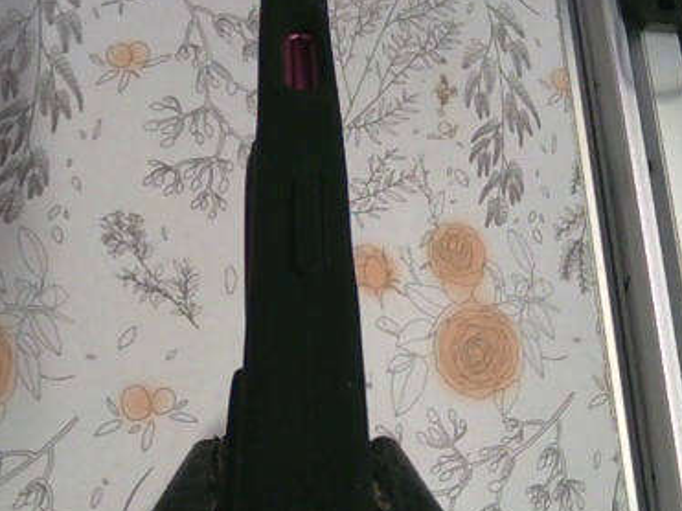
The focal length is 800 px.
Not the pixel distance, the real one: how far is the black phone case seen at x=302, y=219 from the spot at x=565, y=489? 28.2 cm
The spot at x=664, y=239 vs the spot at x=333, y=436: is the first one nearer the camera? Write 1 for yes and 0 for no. 0
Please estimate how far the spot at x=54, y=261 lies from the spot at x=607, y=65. 26.9 cm
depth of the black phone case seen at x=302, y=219 9.5 cm
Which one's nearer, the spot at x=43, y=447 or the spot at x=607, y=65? the spot at x=43, y=447
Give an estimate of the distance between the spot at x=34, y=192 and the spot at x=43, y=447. 9.4 cm
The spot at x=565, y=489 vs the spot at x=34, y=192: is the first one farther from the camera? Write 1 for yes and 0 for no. 1
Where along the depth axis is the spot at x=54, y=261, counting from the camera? 29.4 cm
